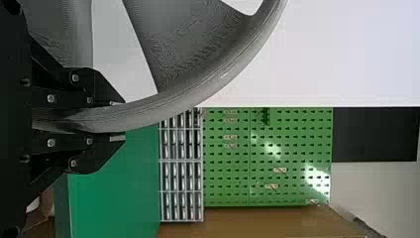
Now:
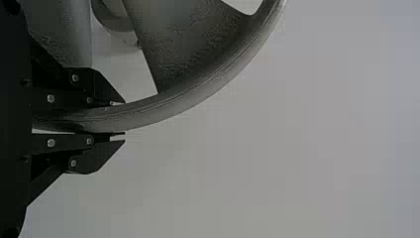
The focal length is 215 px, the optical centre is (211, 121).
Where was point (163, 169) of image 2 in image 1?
hidden
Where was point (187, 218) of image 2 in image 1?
hidden
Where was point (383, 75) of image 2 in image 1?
out of view
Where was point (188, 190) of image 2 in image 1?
hidden
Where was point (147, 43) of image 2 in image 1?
moved
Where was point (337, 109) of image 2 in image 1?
out of view
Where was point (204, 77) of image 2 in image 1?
moved
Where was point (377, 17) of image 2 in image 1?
out of view
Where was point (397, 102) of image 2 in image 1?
out of view
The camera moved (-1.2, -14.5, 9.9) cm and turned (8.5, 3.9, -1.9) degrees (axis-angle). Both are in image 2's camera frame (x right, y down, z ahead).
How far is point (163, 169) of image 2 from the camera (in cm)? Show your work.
Same point in image 1: hidden, so can't triangulate
Depth ≈ 28.3 cm
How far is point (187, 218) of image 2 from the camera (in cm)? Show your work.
Same point in image 1: hidden, so can't triangulate
Depth ≈ 28.0 cm
